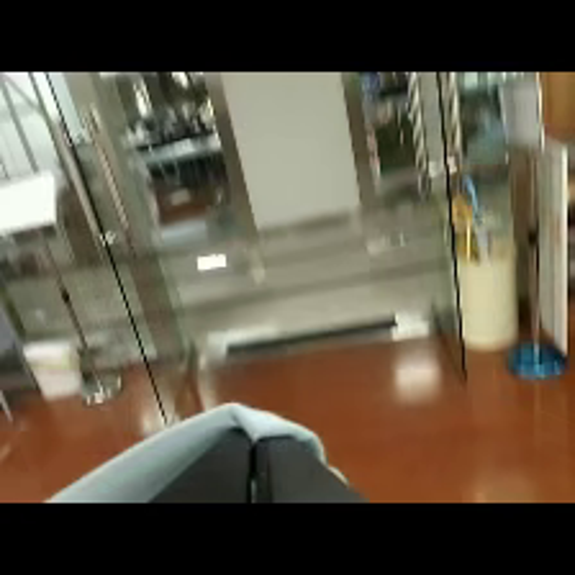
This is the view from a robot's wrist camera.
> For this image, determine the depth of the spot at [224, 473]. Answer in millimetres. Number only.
153
